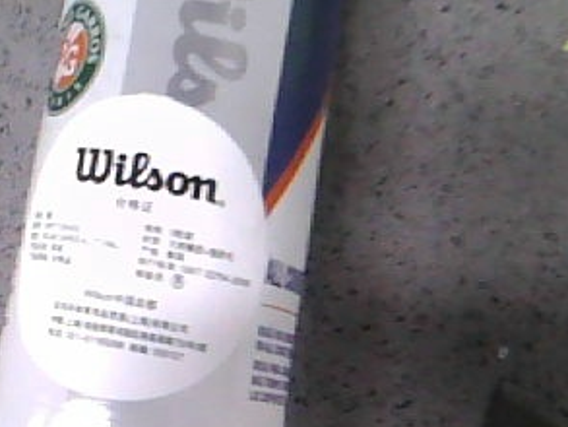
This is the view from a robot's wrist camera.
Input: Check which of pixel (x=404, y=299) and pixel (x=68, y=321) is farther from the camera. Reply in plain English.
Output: In terms of distance to the camera, between pixel (x=404, y=299) and pixel (x=68, y=321) the larger belongs to pixel (x=404, y=299).
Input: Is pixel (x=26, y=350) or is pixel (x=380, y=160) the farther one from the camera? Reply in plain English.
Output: In terms of distance to the camera, between pixel (x=26, y=350) and pixel (x=380, y=160) the larger belongs to pixel (x=380, y=160).
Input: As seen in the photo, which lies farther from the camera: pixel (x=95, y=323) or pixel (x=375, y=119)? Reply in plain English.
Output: From the camera's viewpoint, the farther of pixel (x=95, y=323) and pixel (x=375, y=119) is pixel (x=375, y=119).
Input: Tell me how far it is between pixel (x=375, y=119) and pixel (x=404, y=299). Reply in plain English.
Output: The real-world distance between pixel (x=375, y=119) and pixel (x=404, y=299) is approximately 2.0 inches.
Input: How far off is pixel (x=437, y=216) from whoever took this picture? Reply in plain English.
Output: Pixel (x=437, y=216) has a depth from the camera of 10.3 inches.
